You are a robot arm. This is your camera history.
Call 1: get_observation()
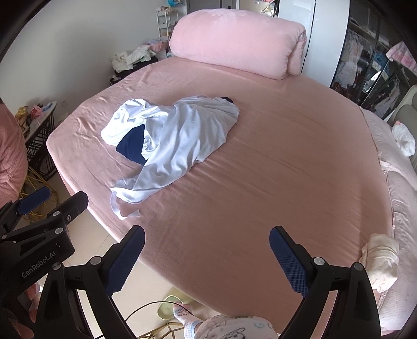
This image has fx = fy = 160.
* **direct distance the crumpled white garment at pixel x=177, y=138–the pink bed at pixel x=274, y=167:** 9.6 inches
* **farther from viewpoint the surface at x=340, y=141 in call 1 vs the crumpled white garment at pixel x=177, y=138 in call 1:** the surface at x=340, y=141 in call 1
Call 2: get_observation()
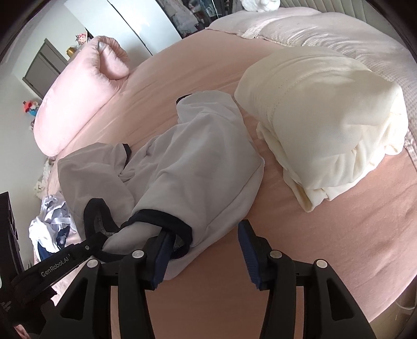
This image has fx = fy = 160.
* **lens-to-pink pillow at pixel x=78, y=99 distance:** 21.4 inches
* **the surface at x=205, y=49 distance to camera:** 17.0 inches
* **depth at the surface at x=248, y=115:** 7.9 inches
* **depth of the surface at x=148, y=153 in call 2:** 9.0 inches
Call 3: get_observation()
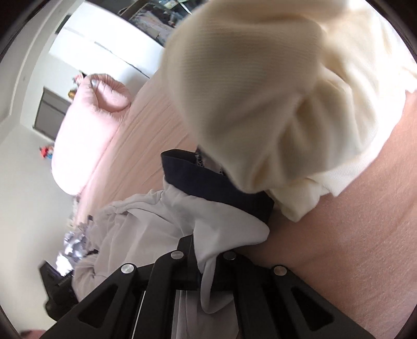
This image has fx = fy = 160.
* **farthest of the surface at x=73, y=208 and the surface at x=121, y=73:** the surface at x=73, y=208
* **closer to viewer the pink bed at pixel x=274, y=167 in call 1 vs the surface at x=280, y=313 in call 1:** the surface at x=280, y=313 in call 1
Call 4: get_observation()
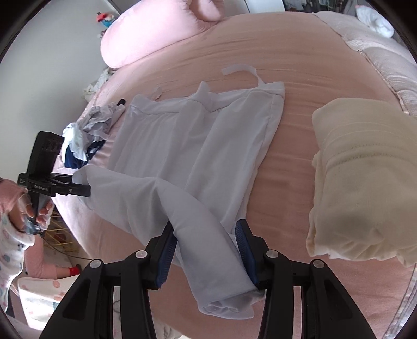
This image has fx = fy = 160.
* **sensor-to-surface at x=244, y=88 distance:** 9.9 inches
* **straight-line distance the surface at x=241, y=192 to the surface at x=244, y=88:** 7.9 inches
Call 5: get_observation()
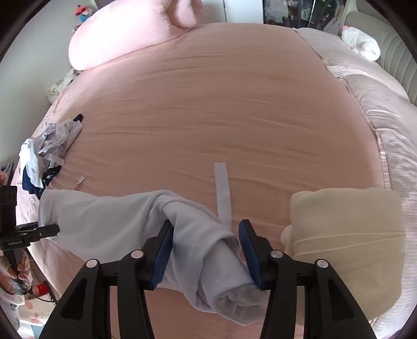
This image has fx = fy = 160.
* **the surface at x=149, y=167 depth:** 9.0 inches
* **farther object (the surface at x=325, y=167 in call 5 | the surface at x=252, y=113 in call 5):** the surface at x=252, y=113 in call 5
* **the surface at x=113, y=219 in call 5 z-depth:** 5.9 inches
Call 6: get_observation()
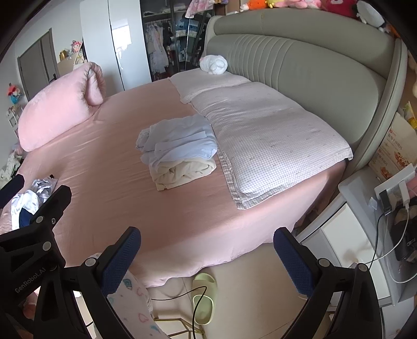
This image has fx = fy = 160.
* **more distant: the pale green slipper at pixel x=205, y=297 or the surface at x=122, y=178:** the pale green slipper at pixel x=205, y=297
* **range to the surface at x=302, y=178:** 15.4 inches
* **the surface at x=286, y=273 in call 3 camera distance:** 2.4 inches
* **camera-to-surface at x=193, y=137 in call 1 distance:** 14.0 inches
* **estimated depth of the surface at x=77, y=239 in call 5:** 6.2 inches
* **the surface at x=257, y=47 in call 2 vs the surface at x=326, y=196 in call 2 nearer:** the surface at x=326, y=196 in call 2
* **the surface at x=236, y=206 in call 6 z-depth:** 14.8 inches
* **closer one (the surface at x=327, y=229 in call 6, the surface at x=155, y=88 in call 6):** the surface at x=327, y=229 in call 6
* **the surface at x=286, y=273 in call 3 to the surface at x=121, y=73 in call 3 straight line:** 83.5 inches
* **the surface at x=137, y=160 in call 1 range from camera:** 14.3 inches
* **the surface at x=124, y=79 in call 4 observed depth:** 25.7 inches
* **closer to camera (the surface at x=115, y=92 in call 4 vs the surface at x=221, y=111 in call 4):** the surface at x=221, y=111 in call 4
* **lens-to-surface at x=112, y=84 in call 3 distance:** 31.6 inches
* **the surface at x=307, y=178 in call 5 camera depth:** 7.2 inches
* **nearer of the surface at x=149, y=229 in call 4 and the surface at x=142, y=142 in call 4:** the surface at x=149, y=229 in call 4
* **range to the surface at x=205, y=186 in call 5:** 7.9 inches
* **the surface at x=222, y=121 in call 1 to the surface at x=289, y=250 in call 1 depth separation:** 13.1 inches
